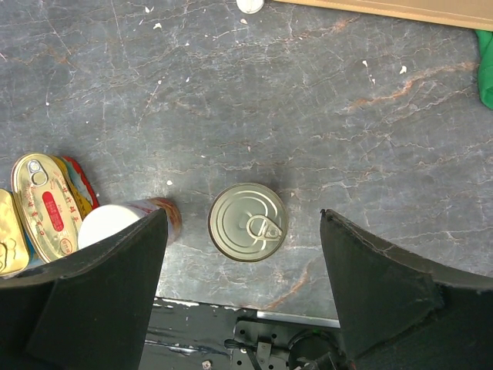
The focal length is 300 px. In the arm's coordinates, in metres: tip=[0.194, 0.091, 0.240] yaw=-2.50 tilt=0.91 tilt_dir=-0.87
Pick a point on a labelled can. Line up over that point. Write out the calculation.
Labelled can: pixel (247, 215)
Going straight down, the gripper lands at: (254, 206)
Error right in the picture ~ -0.006 m
Error up in the picture ~ -0.008 m
Picture right, in the arm's axes = (cos(yaw), sin(yaw)) = (cos(-2.50), sin(-2.50)) = (-0.801, -0.598)
Picture up, in the arm's axes = (-sin(yaw), cos(yaw)) = (0.598, -0.801)
Move = error right * picture right + error up * picture up = -0.006 * (-0.801, -0.598) + (-0.008) * (0.598, -0.801) = (0.000, 0.010) m
Target = tip + move = (0.194, 0.091) + (0.000, 0.010) = (0.194, 0.101) m
Length of the move = sqrt(0.000**2 + 0.010**2) = 0.010 m
Already lined up (within 0.02 m)? 0.010 < 0.02, so yes
